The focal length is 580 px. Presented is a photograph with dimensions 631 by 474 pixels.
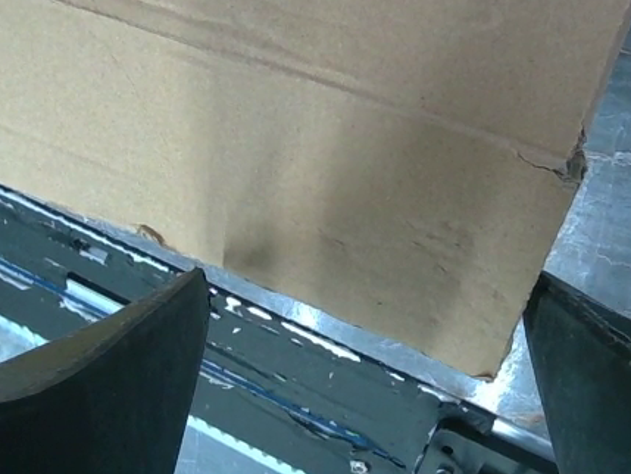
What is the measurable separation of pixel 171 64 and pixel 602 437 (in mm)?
117

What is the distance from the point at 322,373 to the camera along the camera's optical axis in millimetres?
329

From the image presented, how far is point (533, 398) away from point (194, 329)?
0.644 feet

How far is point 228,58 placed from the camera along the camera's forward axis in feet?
0.41

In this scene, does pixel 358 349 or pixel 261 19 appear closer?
pixel 261 19

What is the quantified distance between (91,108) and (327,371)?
0.22m

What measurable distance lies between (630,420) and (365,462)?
0.28 meters

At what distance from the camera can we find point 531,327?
13.8 cm

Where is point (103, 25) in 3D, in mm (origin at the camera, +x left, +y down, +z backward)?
(49, -49, -136)

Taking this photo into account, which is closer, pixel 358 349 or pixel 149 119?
pixel 149 119

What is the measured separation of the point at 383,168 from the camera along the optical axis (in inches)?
4.65

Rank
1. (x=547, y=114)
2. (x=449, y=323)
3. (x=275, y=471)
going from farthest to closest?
(x=275, y=471), (x=449, y=323), (x=547, y=114)

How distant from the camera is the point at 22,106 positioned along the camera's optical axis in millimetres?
156

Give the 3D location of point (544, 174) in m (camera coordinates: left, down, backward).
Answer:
(-0.044, -0.012, -0.106)

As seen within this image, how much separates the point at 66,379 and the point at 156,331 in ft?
0.11

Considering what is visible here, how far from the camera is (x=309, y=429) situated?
1.147 feet

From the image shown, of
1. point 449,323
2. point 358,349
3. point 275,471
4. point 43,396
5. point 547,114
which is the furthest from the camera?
point 275,471

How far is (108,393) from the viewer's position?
9.7 centimetres

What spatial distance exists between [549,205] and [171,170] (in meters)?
0.09

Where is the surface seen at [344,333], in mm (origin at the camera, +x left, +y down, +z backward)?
(-16, 51, -308)

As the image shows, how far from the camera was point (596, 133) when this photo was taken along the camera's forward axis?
20.3 centimetres

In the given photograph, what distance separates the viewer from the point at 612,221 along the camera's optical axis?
0.22 metres
